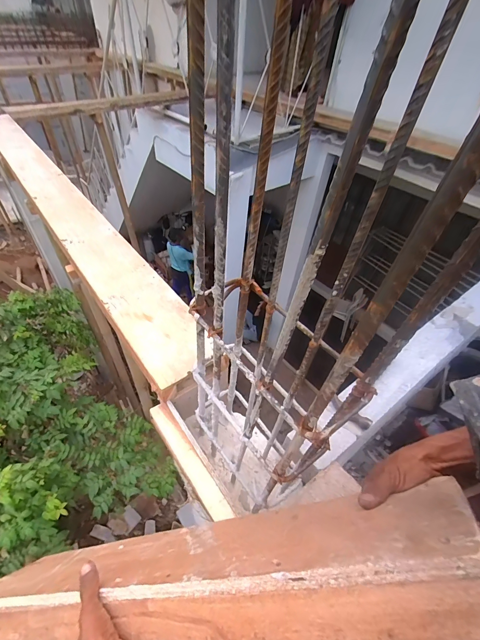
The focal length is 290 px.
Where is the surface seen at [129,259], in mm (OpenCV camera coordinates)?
(-337, -182, 865)

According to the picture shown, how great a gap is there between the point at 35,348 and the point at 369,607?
82.25 inches

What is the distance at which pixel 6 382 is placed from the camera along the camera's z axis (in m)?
1.43

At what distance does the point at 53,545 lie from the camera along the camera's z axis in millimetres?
1187

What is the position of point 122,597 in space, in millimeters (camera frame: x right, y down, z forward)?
(-135, 317, 307)

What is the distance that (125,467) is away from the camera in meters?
1.59

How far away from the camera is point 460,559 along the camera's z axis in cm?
18.8

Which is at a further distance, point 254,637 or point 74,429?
point 74,429

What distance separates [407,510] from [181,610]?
0.24 meters

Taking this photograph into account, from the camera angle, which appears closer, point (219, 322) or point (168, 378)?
point (219, 322)

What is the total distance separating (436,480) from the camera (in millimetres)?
333

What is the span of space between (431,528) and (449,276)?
196 millimetres

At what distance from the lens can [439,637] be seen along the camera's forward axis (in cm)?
18.7

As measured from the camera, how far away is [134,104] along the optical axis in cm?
215.6

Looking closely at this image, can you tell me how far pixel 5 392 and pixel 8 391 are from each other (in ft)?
0.04

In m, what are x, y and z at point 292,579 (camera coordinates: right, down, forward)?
(0.042, 0.214, 0.231)

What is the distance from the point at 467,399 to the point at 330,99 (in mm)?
2500

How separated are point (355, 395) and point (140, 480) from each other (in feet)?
5.53

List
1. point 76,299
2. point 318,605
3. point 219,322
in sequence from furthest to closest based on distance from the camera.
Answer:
point 76,299
point 219,322
point 318,605

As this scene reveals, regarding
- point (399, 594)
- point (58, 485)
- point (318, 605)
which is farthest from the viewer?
point (58, 485)

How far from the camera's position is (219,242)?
28.7cm

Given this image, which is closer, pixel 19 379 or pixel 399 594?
pixel 399 594

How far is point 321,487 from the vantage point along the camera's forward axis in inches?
19.07
